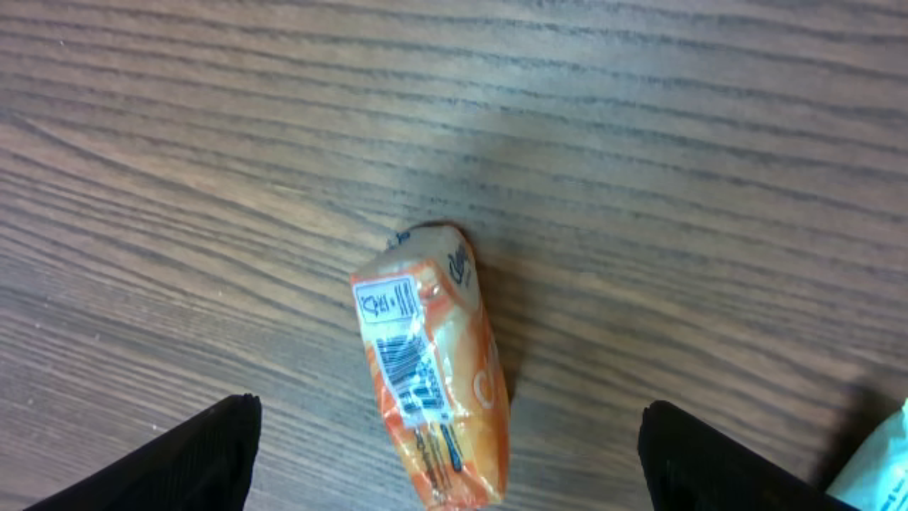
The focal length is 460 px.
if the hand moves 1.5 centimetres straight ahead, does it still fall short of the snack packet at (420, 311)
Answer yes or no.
yes

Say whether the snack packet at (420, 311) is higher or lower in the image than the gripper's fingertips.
higher

